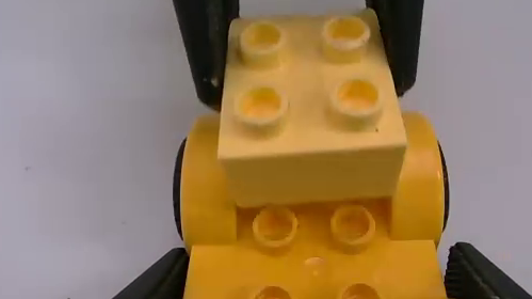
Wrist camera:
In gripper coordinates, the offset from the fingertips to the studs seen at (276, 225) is 0.9 cm left, 1.5 cm up and 0.2 cm back.
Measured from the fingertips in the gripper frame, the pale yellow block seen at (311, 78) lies 0.2 cm left, 4.4 cm up and 0.6 cm forward.
